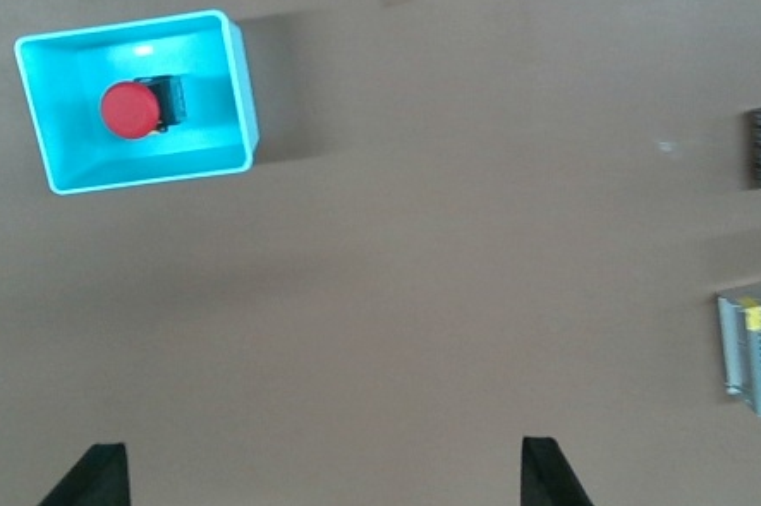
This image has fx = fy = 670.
Question: To line the hand up with the red button, how far left or right, and how far up or down? Measure in meters.
Answer: 0.149 metres left / 0.102 metres up

Question: How far in front of the end effector tip, along its axis, is the red button? Measure in meters.
Answer: approximately 0.285 metres

